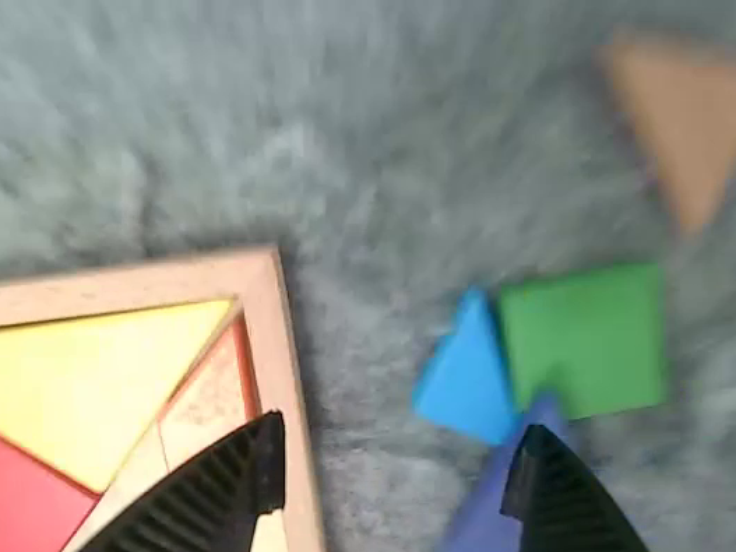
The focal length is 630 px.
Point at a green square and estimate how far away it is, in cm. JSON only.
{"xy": [584, 331], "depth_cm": 14.8}
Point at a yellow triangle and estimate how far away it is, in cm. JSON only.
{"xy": [73, 390], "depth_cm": 15.8}
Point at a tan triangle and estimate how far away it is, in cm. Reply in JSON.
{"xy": [693, 101], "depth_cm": 13.1}
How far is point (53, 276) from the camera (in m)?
0.153
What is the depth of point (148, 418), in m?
0.160
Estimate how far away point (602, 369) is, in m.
0.151
